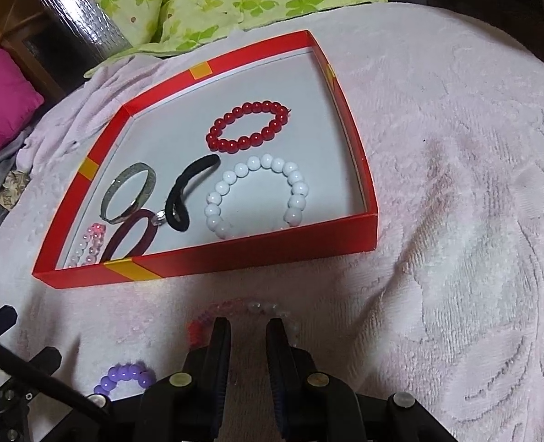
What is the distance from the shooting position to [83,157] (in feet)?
1.199

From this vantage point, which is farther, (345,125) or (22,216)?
(22,216)

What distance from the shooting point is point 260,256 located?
0.135 m

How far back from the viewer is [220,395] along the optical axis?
2.78 inches

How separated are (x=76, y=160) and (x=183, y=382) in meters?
0.454

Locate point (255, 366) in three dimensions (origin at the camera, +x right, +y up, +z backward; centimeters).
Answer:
(-0.7, -6.5, -11.5)

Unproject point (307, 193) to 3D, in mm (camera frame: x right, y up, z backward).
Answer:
(21, 16, -160)

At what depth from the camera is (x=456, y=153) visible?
15.5cm

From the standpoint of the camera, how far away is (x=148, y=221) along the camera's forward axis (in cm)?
19.1

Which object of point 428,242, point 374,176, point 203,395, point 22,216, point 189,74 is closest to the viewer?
point 203,395

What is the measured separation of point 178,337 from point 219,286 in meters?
0.036

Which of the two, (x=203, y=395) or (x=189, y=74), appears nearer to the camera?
(x=203, y=395)

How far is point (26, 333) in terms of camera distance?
18.7 cm

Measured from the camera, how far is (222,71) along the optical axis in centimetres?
30.5

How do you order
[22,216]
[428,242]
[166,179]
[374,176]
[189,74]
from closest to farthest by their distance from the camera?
1. [428,242]
2. [374,176]
3. [166,179]
4. [189,74]
5. [22,216]

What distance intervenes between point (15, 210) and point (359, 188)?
697 mm

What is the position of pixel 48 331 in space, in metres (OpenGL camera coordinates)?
(-0.197, -0.093, -0.176)

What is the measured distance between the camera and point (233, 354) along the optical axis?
0.397 feet

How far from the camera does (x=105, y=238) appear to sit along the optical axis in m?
0.202

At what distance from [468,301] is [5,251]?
601 mm

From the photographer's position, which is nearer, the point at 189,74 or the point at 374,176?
the point at 374,176

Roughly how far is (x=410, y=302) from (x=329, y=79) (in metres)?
0.172

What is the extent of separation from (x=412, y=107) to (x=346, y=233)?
0.144m
